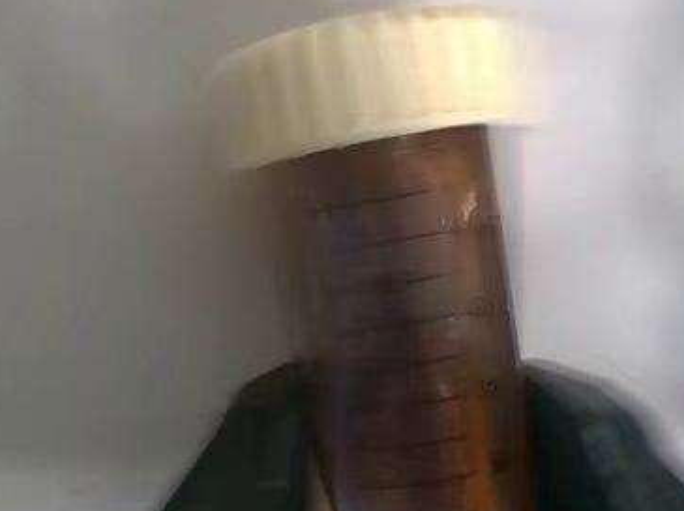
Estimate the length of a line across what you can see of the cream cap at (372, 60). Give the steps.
Real size ~ 1.2 cm
Endpoints: (365, 14), (386, 138)
Size in pixels = sqrt((386 - 365)**2 + (138 - 14)**2) = 126 px
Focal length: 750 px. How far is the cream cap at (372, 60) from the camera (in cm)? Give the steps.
Depth = focal length * real size / size in pixels = 750 * 1.2 / 126 = 7.1 cm
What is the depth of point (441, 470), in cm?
8.3
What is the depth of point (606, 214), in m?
0.116
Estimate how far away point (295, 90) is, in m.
0.076
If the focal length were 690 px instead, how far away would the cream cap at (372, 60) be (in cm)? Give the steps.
Depth = focal length * real size / size in pixels = 690 * 1.2 / 126 = 6.6 cm
